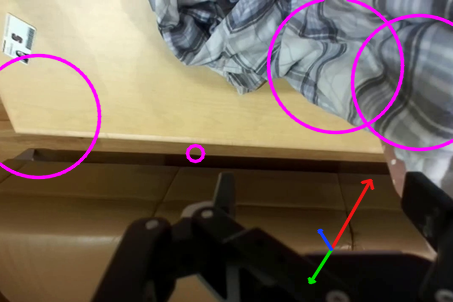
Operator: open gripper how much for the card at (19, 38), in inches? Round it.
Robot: 2 inches
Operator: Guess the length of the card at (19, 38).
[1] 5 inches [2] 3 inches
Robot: 2
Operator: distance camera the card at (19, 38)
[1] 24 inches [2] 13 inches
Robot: 1
